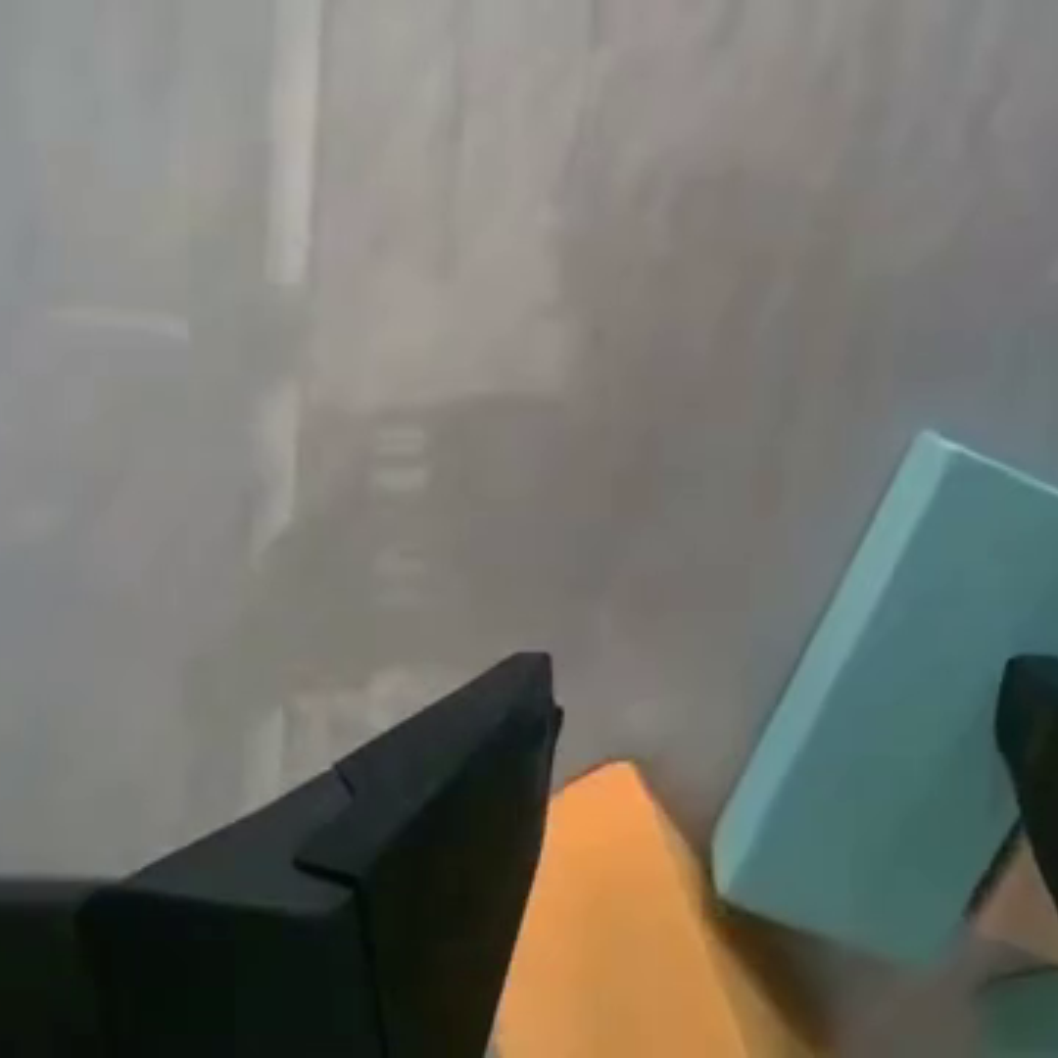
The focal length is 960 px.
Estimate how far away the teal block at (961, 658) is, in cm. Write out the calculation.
True size ≈ 5.6 cm
Endpoints: (820, 932), (1049, 488)
Apparent size = √((1049 − 820)² + (932 − 488)²) = 500 px
Distance = focal length × true size ÷ apparent size = 960 × 5.6 ÷ 500 = 10.8 cm
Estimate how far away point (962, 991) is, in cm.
12.7
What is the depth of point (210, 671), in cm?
12.0
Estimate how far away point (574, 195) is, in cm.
10.5
